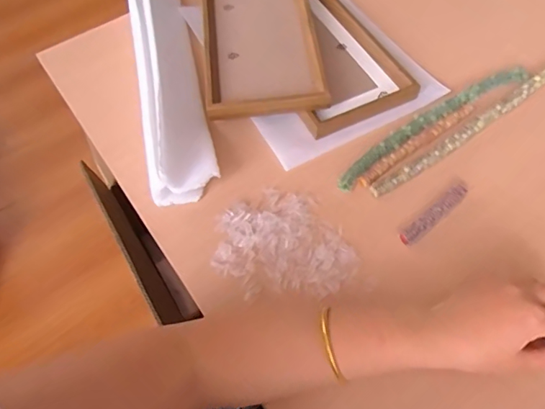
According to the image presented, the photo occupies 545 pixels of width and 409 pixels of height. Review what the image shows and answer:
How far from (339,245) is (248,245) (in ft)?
0.312

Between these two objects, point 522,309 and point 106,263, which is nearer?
point 522,309

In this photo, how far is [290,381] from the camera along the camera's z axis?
420 millimetres

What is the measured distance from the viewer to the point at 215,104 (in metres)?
0.568

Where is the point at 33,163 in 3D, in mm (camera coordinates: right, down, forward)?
(-742, -127, 1483)

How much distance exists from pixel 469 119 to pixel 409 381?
0.321 meters

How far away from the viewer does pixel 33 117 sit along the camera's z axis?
158.2 cm

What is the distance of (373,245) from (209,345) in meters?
0.213

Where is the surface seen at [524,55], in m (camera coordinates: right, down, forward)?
(0.340, -0.202, 0.662)

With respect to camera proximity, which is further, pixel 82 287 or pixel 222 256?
pixel 82 287

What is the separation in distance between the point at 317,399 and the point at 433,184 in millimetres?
263

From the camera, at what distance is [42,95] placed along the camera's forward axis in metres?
1.610

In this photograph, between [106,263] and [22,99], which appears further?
[22,99]

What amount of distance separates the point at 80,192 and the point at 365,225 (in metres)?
1.090

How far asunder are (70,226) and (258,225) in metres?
1.007

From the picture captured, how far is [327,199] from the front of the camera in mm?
549

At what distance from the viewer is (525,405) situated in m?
0.433

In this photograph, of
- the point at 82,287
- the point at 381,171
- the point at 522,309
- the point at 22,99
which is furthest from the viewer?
the point at 22,99

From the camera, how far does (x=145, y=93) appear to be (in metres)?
0.559

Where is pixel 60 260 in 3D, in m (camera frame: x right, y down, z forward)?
(-0.577, 0.150, 1.312)

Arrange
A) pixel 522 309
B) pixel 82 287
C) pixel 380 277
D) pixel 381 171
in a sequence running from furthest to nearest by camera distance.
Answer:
pixel 82 287 → pixel 381 171 → pixel 380 277 → pixel 522 309

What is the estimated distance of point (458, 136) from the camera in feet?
1.901

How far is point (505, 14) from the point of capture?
0.697 metres
